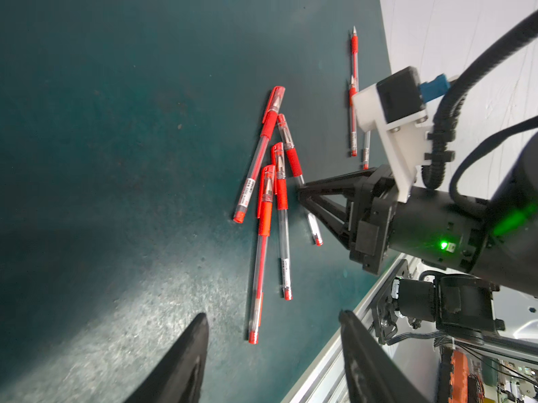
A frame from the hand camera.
**Question:** What's the along-axis gap between the gripper tips and the outermost pen seen at x=276, y=98 in mm? Leave out the unit.
**Answer:** 192

**Question:** Work out how far left or right the outermost pen seen at x=276, y=98 is from the claw. Answer in mm.
**Answer:** 2 to the right

